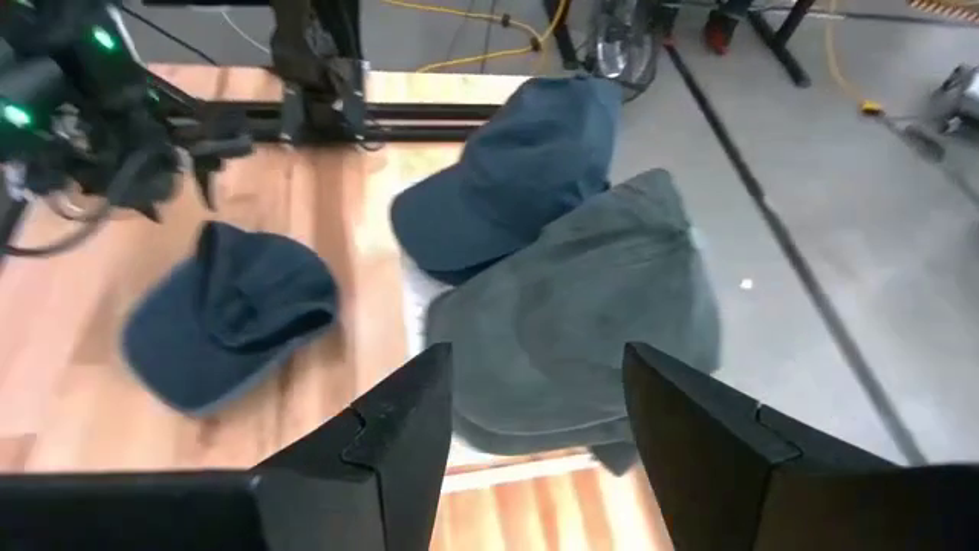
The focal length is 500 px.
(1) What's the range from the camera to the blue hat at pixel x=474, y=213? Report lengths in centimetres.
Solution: 46.2 cm
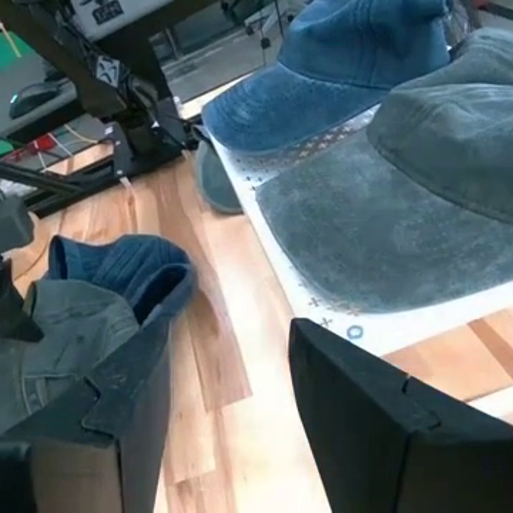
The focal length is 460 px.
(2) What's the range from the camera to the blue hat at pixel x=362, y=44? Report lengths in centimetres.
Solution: 29.8 cm
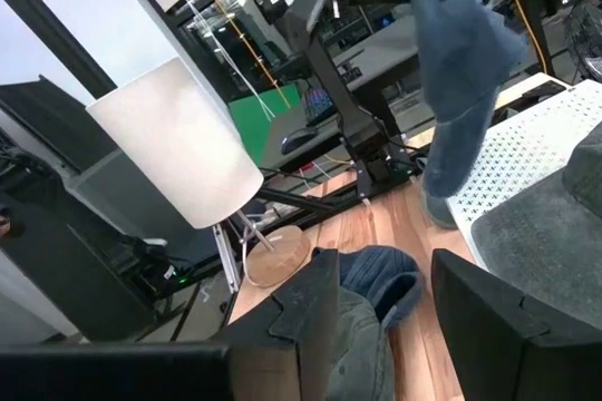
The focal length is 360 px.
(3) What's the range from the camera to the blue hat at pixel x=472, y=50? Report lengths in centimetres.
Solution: 30.7 cm
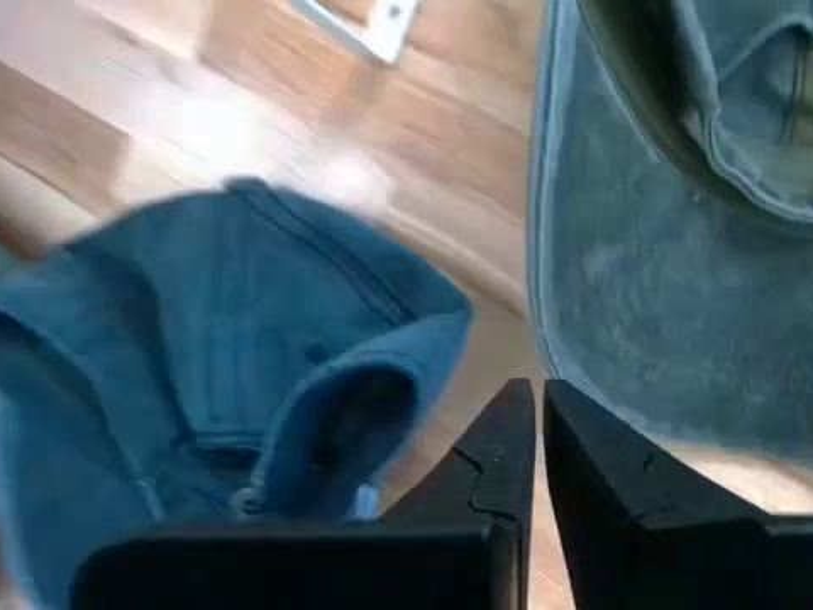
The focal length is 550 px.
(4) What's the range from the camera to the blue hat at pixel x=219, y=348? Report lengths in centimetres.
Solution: 22.1 cm
